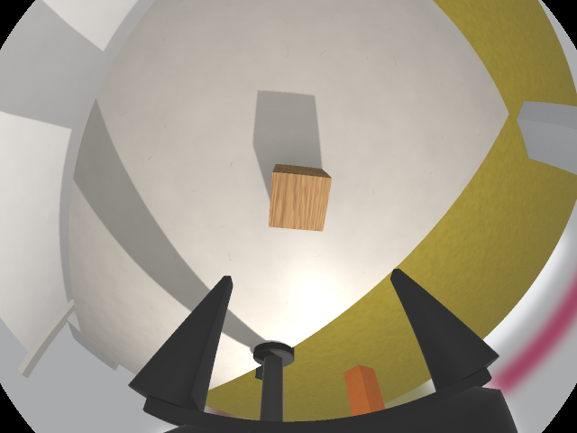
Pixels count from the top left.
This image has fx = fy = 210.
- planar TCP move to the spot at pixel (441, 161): 0.21 meters to the right and 0.04 meters up
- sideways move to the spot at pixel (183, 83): 0.14 meters to the left
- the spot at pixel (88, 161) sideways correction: 0.35 meters to the left
